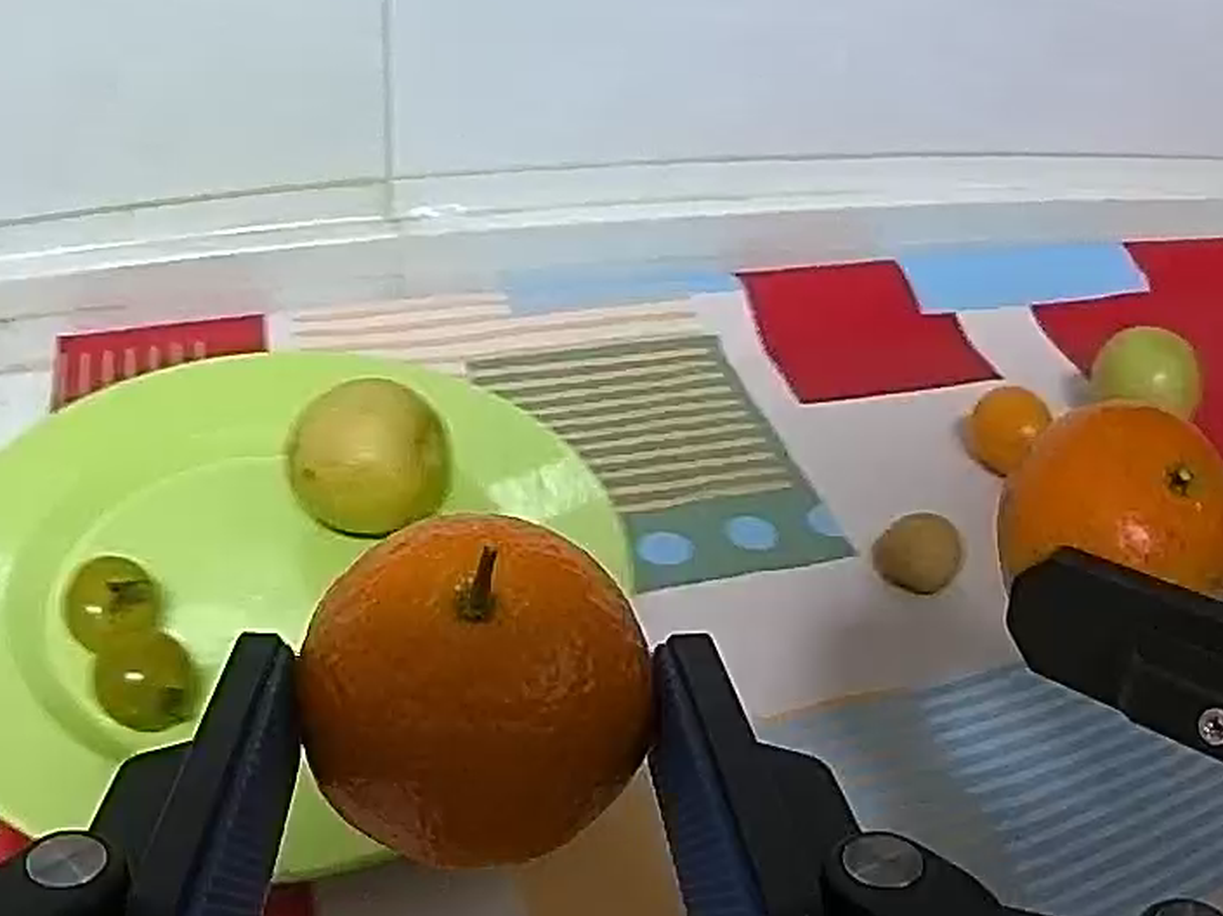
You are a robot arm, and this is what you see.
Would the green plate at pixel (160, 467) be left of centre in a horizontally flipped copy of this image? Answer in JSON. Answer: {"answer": "no"}
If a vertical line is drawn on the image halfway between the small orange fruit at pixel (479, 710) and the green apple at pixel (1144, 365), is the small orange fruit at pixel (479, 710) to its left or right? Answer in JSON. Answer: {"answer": "left"}
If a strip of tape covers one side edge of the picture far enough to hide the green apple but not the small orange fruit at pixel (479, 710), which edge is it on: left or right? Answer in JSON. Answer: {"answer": "right"}
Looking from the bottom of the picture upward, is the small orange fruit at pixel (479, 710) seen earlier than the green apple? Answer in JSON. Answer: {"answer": "yes"}
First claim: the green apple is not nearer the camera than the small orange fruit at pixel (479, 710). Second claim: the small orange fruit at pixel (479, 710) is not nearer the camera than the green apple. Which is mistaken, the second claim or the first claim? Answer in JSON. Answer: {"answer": "the second claim"}
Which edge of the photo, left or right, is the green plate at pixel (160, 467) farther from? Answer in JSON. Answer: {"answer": "right"}
